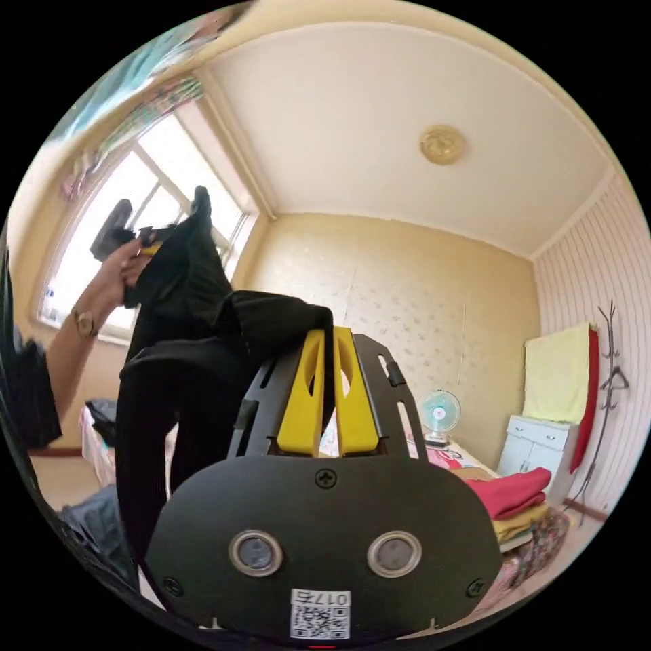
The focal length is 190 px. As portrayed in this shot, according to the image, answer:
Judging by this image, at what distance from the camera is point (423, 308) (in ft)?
6.436

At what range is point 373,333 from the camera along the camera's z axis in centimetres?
190.2
